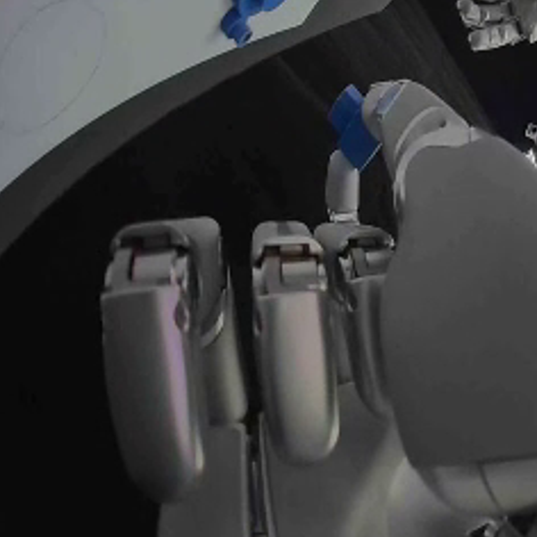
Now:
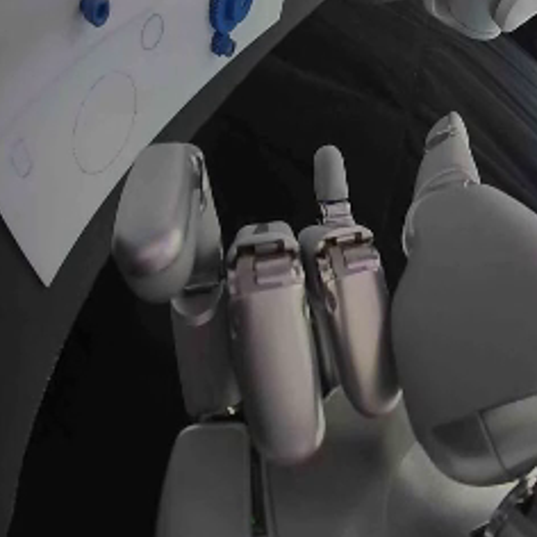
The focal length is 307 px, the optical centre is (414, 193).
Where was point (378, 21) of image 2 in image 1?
[380, 63]
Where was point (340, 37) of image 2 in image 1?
[340, 63]
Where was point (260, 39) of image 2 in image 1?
[274, 37]
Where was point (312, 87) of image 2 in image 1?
[301, 103]
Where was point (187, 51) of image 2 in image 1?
[191, 16]
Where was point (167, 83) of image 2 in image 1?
[152, 45]
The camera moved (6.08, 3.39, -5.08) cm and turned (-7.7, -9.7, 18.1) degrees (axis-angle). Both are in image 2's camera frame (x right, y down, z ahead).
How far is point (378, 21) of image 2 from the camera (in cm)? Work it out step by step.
Match in image 1: (380, 63)
Lens distortion: too large to triangulate
Depth ≈ 131.9 cm
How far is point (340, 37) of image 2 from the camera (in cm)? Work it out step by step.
Match in image 1: (340, 63)
Lens distortion: too large to triangulate
Depth ≈ 106.6 cm
